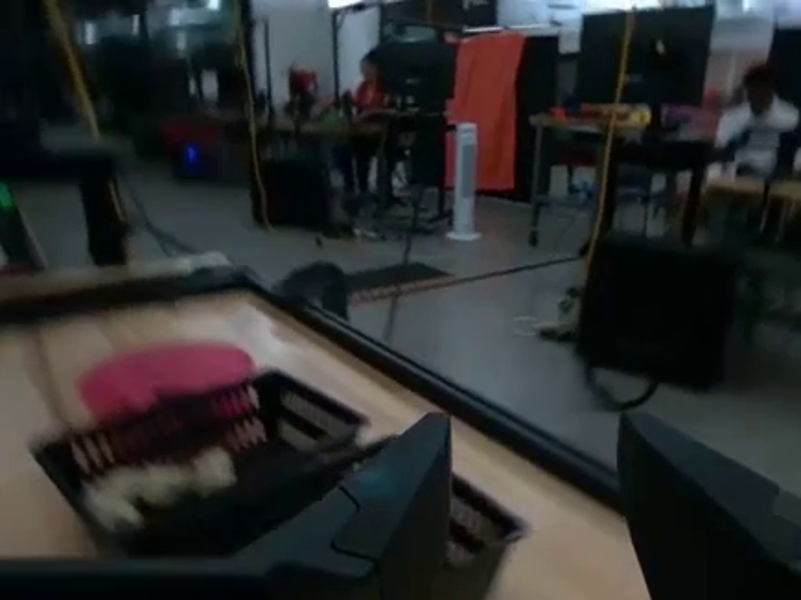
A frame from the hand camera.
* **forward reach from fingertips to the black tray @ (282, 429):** 28.0 cm
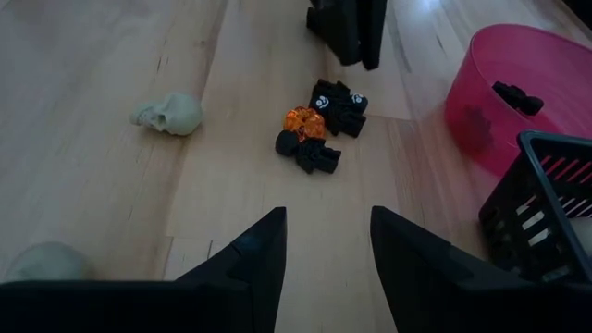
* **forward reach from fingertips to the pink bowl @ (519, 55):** 13.6 cm
